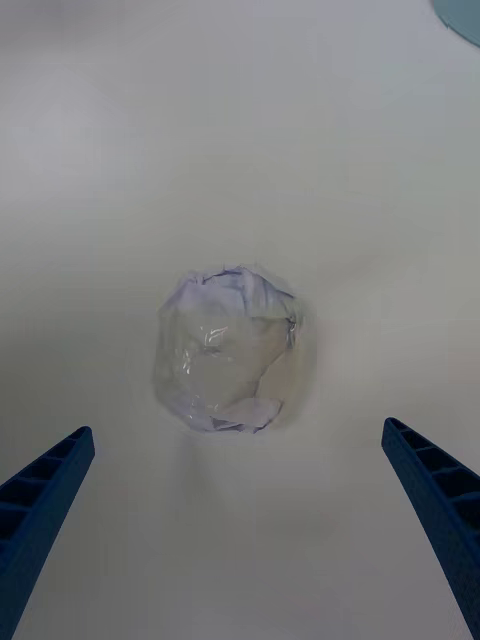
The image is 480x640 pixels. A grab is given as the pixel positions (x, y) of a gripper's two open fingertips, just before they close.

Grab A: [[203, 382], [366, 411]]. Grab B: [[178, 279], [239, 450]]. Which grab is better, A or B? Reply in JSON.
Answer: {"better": "B", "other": "finger_hits_object"}

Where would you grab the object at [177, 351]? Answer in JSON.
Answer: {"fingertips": [[139, 396], [310, 310]]}

